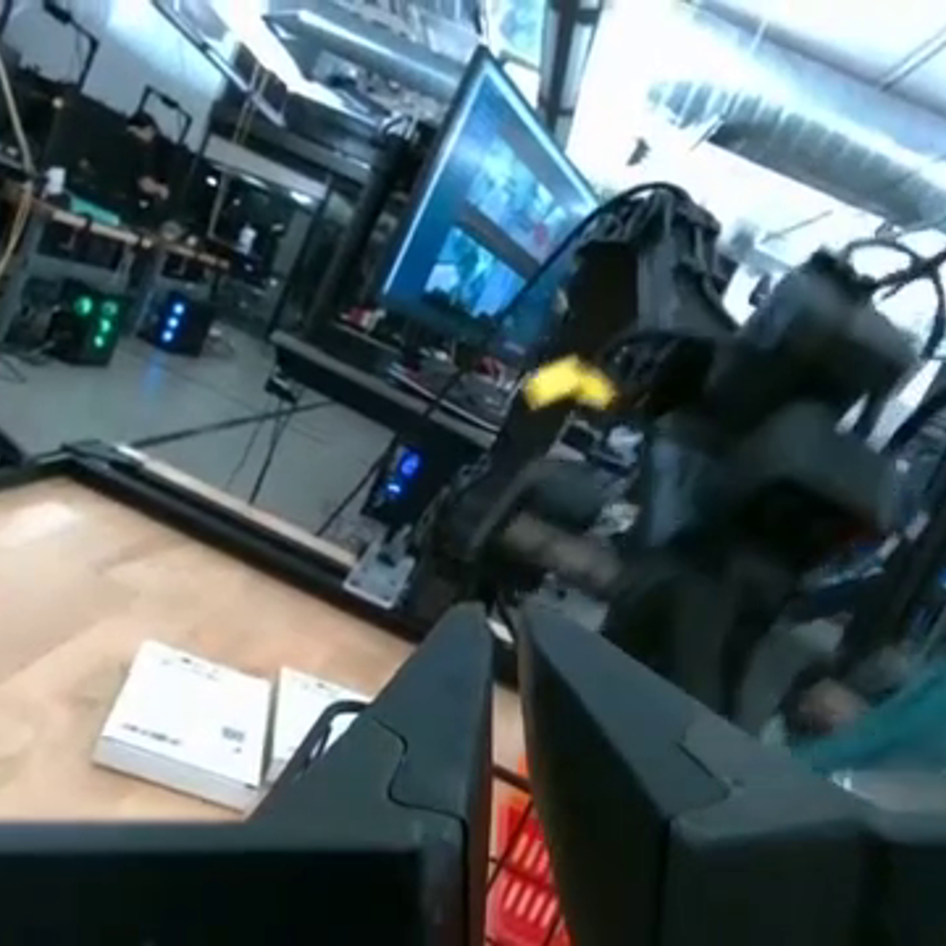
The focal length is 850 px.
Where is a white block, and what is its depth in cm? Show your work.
Position in the image: (182, 737)
Endpoints: (117, 699), (264, 749)
Size in the image = √((264 - 117)² + (749 - 699)²) = 155 px
Physical size ≈ 8.3 cm
Depth = focal length · physical size / size in the image = 850 · 8.3 / 155 = 45.5 cm
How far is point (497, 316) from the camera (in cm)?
164.8
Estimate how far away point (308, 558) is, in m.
0.801
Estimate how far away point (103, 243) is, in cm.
423.3
